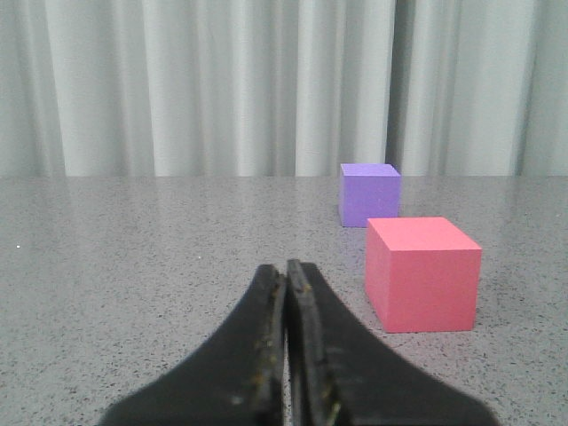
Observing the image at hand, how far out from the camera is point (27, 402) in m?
0.24

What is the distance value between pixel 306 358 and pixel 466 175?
0.71 m

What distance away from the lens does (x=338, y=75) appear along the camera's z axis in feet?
2.34

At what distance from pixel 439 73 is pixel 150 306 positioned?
57.2 centimetres

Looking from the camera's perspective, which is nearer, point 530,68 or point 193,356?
point 193,356

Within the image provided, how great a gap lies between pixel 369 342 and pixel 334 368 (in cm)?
1.2

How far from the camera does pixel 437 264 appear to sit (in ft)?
0.93

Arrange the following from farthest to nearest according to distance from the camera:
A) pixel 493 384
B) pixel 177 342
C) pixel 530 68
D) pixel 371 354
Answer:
pixel 530 68, pixel 177 342, pixel 493 384, pixel 371 354

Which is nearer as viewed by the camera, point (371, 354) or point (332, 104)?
point (371, 354)

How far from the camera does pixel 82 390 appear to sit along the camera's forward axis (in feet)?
0.81

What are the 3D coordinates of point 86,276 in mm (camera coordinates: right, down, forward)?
(-173, 72, 382)

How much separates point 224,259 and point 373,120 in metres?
0.39

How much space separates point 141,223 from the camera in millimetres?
510

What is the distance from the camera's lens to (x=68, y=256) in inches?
16.69

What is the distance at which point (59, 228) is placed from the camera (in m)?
0.50

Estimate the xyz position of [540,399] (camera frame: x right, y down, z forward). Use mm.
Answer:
(140, 113, 239)

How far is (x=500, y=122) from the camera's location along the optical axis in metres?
0.70

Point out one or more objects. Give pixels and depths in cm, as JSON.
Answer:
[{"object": "red-pink cube", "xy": [423, 274], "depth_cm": 28.7}]
